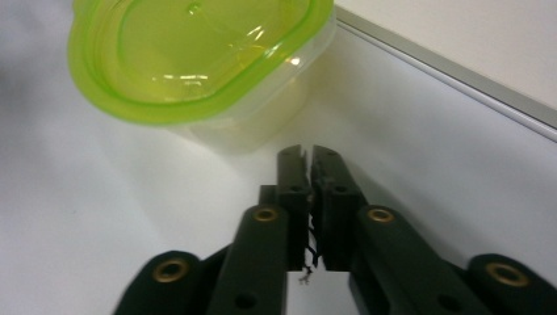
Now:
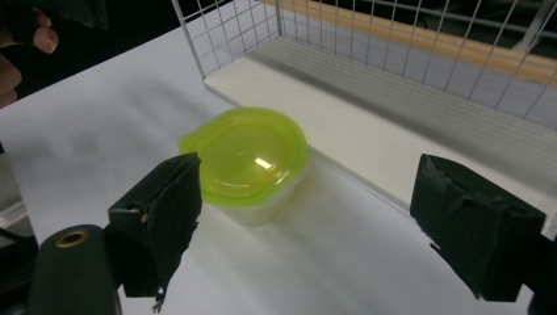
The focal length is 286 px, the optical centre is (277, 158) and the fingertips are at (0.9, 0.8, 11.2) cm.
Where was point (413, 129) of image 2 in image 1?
out of view
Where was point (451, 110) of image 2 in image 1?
out of view
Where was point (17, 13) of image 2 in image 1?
out of view
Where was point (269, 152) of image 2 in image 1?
[251, 2]
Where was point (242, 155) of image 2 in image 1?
[194, 15]
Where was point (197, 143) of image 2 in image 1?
[112, 8]
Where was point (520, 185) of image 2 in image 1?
out of view
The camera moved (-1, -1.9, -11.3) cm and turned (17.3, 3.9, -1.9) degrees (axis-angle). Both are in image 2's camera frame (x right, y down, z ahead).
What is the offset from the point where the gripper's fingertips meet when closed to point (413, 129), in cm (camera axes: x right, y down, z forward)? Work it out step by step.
Match in image 1: out of view, so can't triangulate
Depth ≈ 28.6 cm
Right of the camera = (x − centre x) × depth ÷ focal length = (413 − 277) × 28.6 ÷ 286 = 13.6 cm
Down from the camera = (y − centre y) × depth ÷ focal length = (129 − 158) × 28.6 ÷ 286 = -2.9 cm
Offset = (right, down, depth) − fingertips = (13.6, -2.9, 28.6) − (0.9, 0.8, 11.2) = (12.7, -3.7, 17.4) cm
Between the fingers? no
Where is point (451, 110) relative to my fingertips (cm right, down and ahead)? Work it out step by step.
Match in image 1: out of view, so can't triangulate
Depth ≈ 29.5 cm
Right of the camera ≈ 18.1 cm
Down from the camera ≈ -4.9 cm
Offset = (right, down, depth) − fingertips = (18.1, -4.9, 29.5) − (0.9, 0.8, 11.2) = (17.2, -5.7, 18.3) cm
Between the fingers? no
